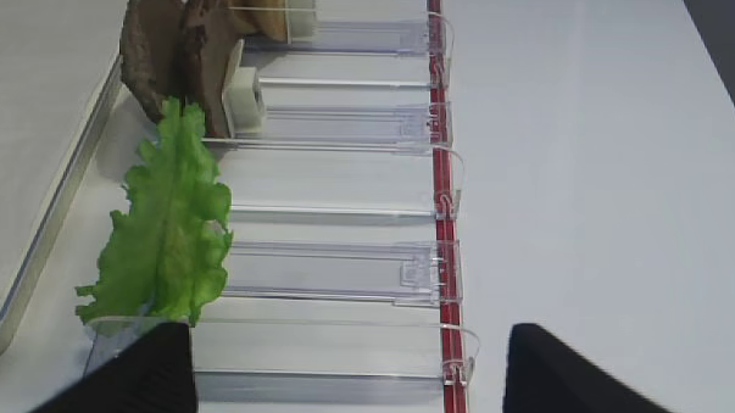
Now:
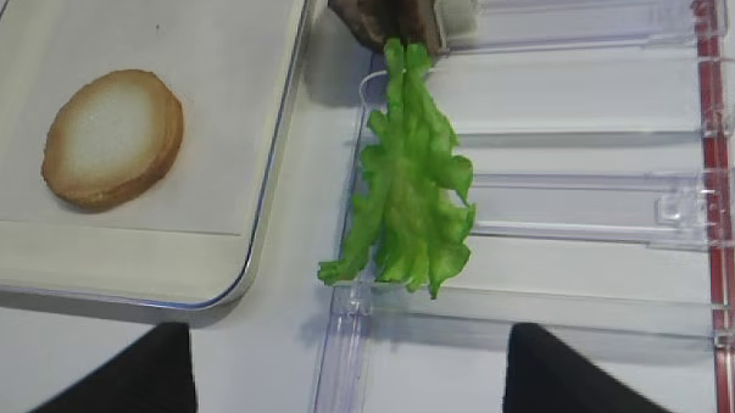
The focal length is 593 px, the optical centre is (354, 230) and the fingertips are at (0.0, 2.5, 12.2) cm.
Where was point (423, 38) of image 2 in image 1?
[208, 117]
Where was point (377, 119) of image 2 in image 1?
[146, 147]
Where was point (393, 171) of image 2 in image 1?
[165, 213]
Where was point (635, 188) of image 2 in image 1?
[384, 257]
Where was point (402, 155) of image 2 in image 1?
[175, 197]
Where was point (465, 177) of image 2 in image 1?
[225, 203]
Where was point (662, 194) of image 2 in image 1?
[405, 261]
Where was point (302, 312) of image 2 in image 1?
[59, 376]
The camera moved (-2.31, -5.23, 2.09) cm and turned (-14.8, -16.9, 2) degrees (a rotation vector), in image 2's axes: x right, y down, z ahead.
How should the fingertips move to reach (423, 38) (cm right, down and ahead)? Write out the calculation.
In image 1: (208, 117)
Lens distortion: small
Corrected for the turn = (208, 117) rotated by (14.8, 16.9, -2) degrees = (375, -46)
Disparity in y = -46 − 38 = -84 px
Pixels from centre = -46 − 230 = -276 px
Depth = (focal length × move down − pixels from centre × move ahead) / disparity = (593 × (-5.23) − (-276) × 2.09) / (-84) = (-3101.39 − (-576.84)) / (-84) = -2524.55 / (-84) = 30.1 cm
Right of the camera = (x − centre x) × depth / focal length = (423 − 354) × 30.1 / 593 = 3.5 cm
Down from the camera = (y − centre y) × depth / focal length = (38 − 230) × 30.1 / 593 = -9.7 cm
Offset = (right, down, depth) − fingertips = (3.5, -9.7, 30.1) − (0.0, 2.5, 12.2) = (3.5, -12.2, 17.9) cm
Would the fingertips close on that exact spot? no
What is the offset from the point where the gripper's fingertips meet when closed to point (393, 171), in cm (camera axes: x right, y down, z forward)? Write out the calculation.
In image 1: (165, 213)
Lens distortion: small
Corrected for the turn = (165, 213) rotated by (14.8, 16.9, -2) degrees = (340, 62)
Disparity in y = 62 − 171 = -109 px
Pixels from centre = 62 − 230 = -168 px
Depth = (focal length × move down − pixels from centre × move ahead) / disparity = (593 × (-5.23) − (-168) × 2.09) / (-109) = (-3101.39 − (-351.12)) / (-109) = -2750.27 / (-109) = 25.2 cm
Right of the camera = (x − centre x) × depth / focal length = (393 − 354) × 25.2 / 593 = 1.7 cm
Down from the camera = (y − centre y) × depth / focal length = (171 − 230) × 25.2 / 593 = -2.5 cm
Offset = (right, down, depth) − fingertips = (1.7, -2.5, 25.2) − (0.0, 2.5, 12.2) = (1.7, -5.0, 13.0) cm
Would the fingertips close on that exact spot? no
